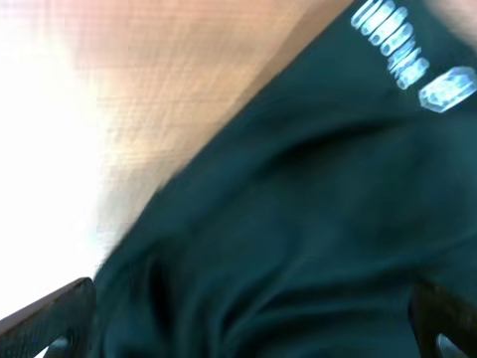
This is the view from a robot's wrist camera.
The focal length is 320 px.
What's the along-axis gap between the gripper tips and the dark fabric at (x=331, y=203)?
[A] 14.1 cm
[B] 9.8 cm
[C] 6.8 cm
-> [C] 6.8 cm
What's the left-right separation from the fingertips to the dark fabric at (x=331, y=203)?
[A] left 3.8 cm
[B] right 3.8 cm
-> [B] right 3.8 cm
